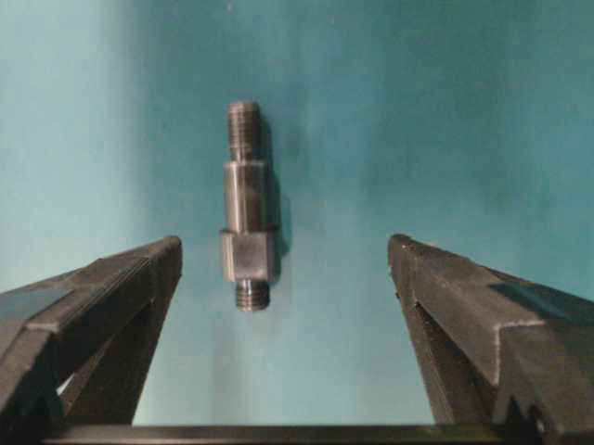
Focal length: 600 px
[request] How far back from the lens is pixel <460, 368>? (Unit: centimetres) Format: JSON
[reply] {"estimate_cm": 12.3}
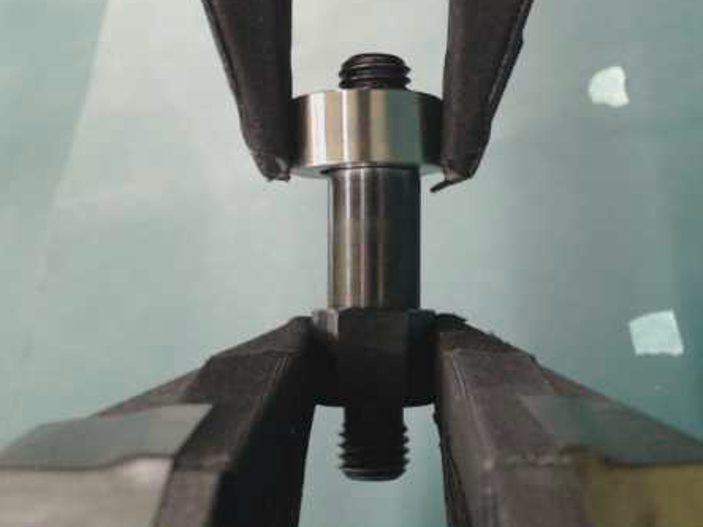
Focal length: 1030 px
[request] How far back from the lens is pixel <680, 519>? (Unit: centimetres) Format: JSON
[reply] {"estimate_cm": 7.3}
